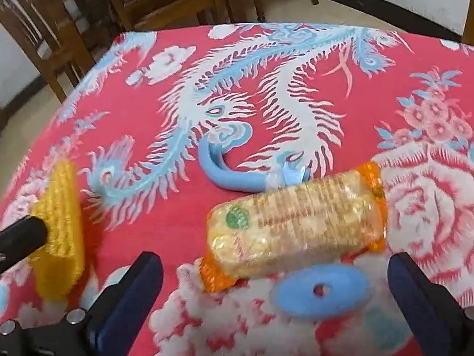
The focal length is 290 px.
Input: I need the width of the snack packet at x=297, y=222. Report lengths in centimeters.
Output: roughly 4.2 cm
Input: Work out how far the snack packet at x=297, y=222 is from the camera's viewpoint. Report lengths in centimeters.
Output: Depth: 14.0 cm.
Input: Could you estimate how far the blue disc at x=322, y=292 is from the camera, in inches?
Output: The camera is 5.4 in from the blue disc at x=322, y=292.
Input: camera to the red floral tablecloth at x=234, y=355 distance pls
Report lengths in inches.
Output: Around 4.9 in.
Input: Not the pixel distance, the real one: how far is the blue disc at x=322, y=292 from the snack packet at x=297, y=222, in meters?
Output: I get 0.039 m.
